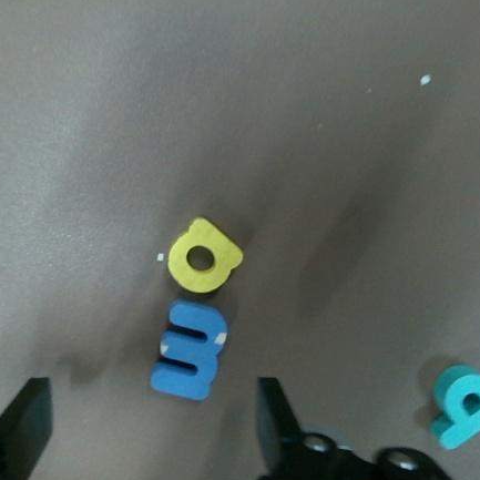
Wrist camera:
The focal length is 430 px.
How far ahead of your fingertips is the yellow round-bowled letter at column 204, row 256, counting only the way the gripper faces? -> 0.012 meters.
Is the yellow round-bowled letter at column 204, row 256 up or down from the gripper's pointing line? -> Up.
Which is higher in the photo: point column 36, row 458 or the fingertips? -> The fingertips.
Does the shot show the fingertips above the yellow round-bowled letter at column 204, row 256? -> No.
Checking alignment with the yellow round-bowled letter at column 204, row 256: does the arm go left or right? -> Right.
